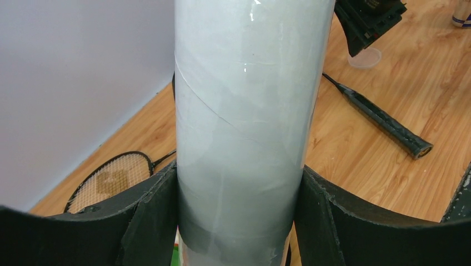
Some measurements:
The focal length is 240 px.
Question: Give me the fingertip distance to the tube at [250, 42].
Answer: Around 8.6 centimeters, I'd say.

